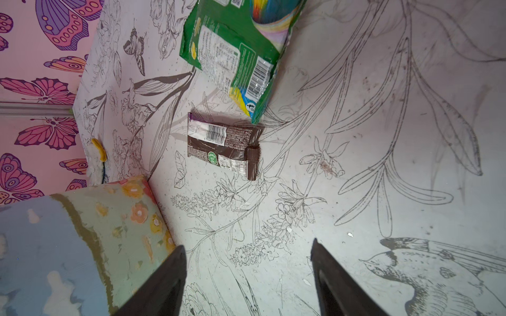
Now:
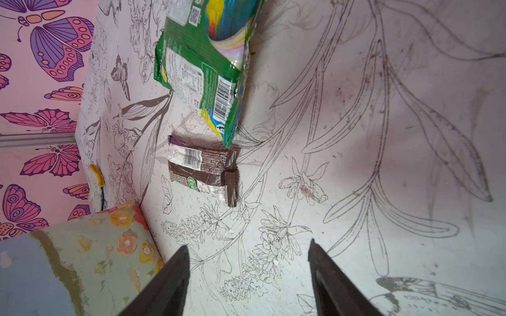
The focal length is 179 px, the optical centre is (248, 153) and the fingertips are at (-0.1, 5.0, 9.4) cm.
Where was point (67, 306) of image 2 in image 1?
[90, 263]
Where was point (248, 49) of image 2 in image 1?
[291, 35]
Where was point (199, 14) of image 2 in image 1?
out of view
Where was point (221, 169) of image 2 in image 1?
[245, 145]
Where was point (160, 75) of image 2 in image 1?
[187, 52]
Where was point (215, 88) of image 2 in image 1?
[252, 68]
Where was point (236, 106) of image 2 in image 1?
[270, 86]
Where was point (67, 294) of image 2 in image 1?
[89, 253]
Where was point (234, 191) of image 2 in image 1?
[255, 166]
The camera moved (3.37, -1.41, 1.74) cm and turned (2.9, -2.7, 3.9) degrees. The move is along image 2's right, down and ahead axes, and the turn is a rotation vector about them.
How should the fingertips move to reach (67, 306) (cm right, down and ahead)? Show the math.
Match in image 1: (90, 263)
Lens distortion: small
With the camera's turn undone = (90, 263) rotated by (-2.9, 2.7, -3.9) degrees = (107, 282)
Parallax in x = 107 - 67 = 40 px
Pixels from centre = 107 - 248 = -141 px
Depth = (focal length * move right - pixels from centre * move ahead) / parallax = (179 * 3.37 - (-141) * 1.74) / 40 = (603.23 - (-245.34)) / 40 = 848.57 / 40 = 21.2 cm
Right of the camera ≈ -21.5 cm
Down from the camera ≈ 17.0 cm
Offset = (right, down, depth) - fingertips = (-21.5, 17.0, 21.2) - (-0.1, 5.0, 9.4) = (-21.4, 12.0, 11.8) cm
Between the fingers? no
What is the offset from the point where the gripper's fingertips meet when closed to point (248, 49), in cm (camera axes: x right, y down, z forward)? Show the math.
Match in image 1: (291, 35)
Lens distortion: small
With the camera's turn undone = (291, 35) rotated by (-2.9, 2.7, -3.9) degrees = (291, 44)
Parallax in x = 291 - 248 = 43 px
Pixels from centre = 291 - 248 = 43 px
Depth = (focal length * move right - pixels from centre * move ahead) / parallax = (179 * 3.37 - 43 * 1.74) / 43 = (603.23 - 74.82) / 43 = 528.41 / 43 = 12.3 cm
Right of the camera ≈ 0.0 cm
Down from the camera ≈ -6.7 cm
Offset = (right, down, depth) - fingertips = (0.0, -6.7, 12.3) - (-0.1, 5.0, 9.4) = (0.1, -11.7, 2.9) cm
Between the fingers? no
